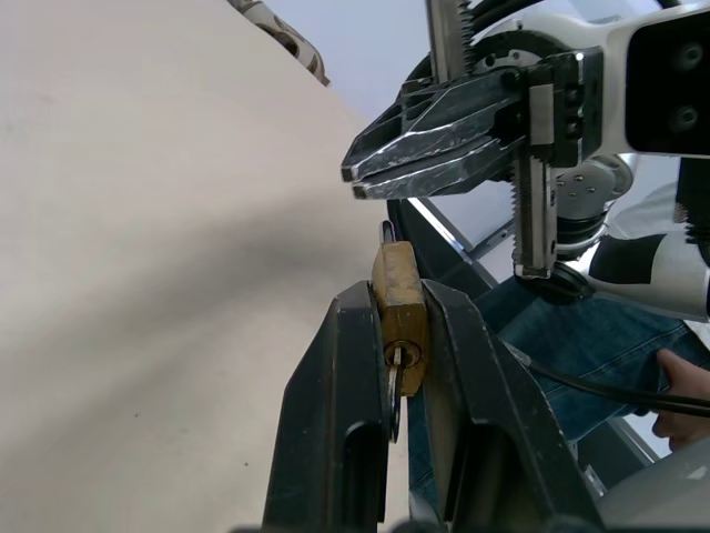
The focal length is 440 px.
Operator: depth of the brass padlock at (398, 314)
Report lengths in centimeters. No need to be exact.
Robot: Roughly 9cm from the viewpoint.
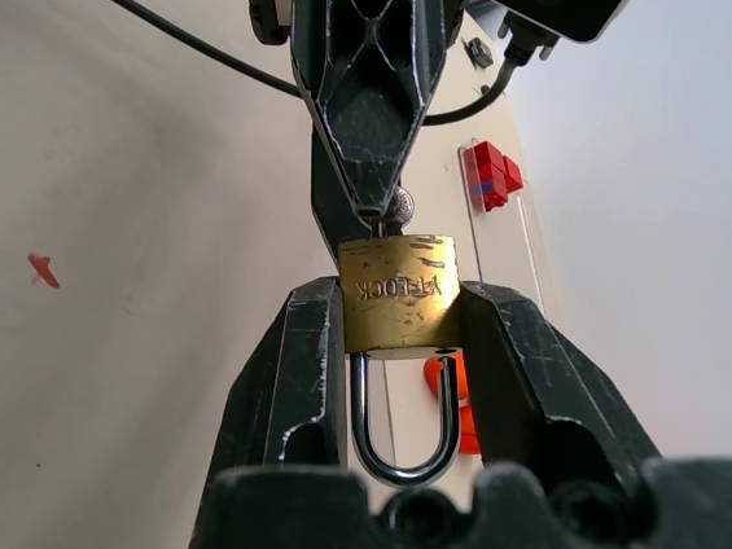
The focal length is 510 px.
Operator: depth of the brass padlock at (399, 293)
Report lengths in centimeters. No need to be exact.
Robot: Roughly 10cm from the viewpoint.
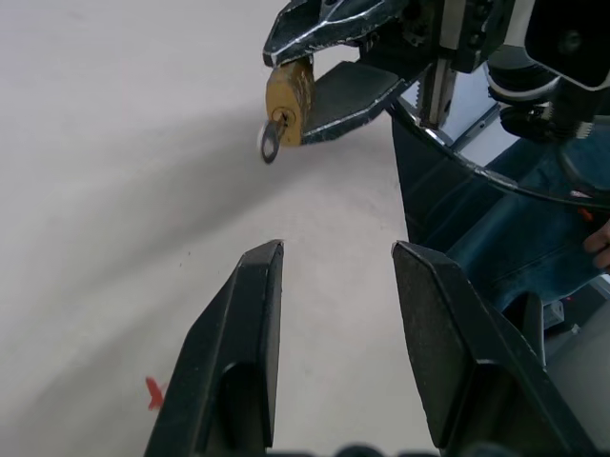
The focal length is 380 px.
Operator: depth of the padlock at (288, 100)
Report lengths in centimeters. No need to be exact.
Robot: Roughly 11cm from the viewpoint.
